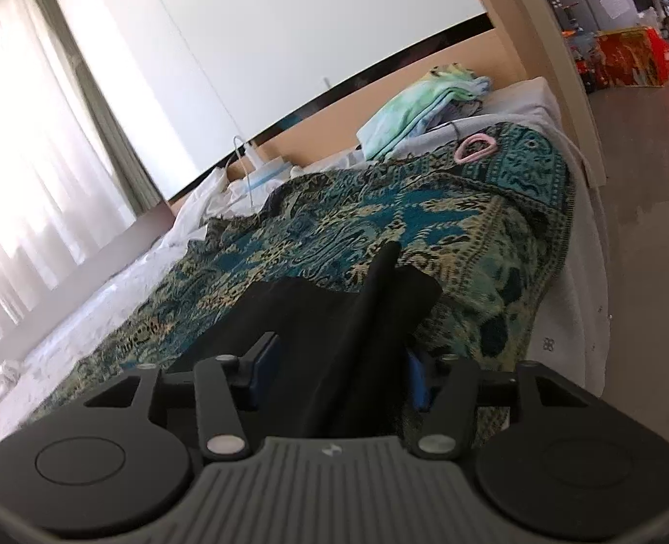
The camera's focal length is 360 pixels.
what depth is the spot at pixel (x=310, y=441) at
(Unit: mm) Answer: 59 millimeters
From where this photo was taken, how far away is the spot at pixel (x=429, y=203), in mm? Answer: 271 millimeters
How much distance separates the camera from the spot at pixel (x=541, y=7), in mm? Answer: 700 millimeters
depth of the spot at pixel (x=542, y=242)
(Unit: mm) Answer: 243 millimeters
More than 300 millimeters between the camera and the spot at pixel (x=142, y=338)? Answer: yep
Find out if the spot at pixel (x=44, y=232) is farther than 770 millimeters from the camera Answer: yep
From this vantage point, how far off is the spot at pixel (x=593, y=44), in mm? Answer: 1372 millimeters
